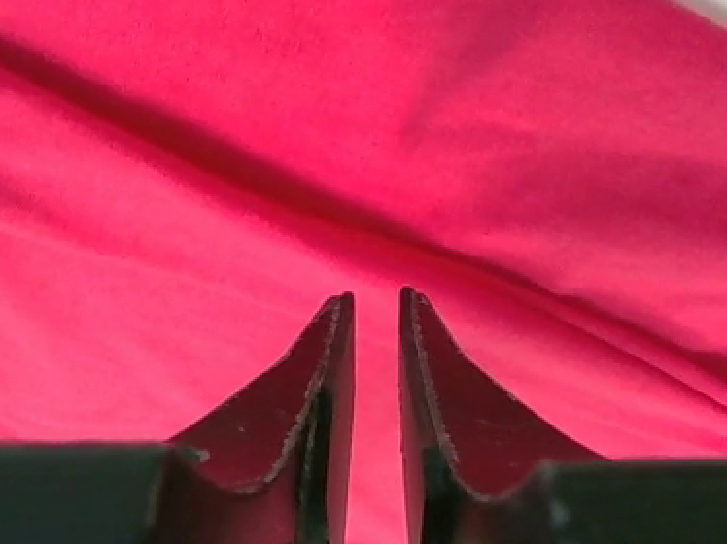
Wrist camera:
Give me the direct distance from the surface at (x=554, y=232) to the surface at (x=253, y=243). Measure in mm. Tell me briefly.

Straight line: 68 millimetres.

Can you tell if the surface at (x=630, y=26) is more than 70 millimetres away from the camera?

yes

What depth would a depth sensor at the camera report for the surface at (x=588, y=302)? Measure in mm. Tell me briefly.

Depth: 190 millimetres.

What's the range from the camera to the surface at (x=273, y=107)? Measure in mm. Tell me briefly.

It's roughly 155 millimetres from the lens.

I want to know how far the surface at (x=253, y=243) is from the camera. Measure in mm. Tell me briefly.

Roughly 174 millimetres.

distance from the surface at (x=630, y=26) to the surface at (x=588, y=302)? Measure in mm. Tell me briefly.

79 millimetres

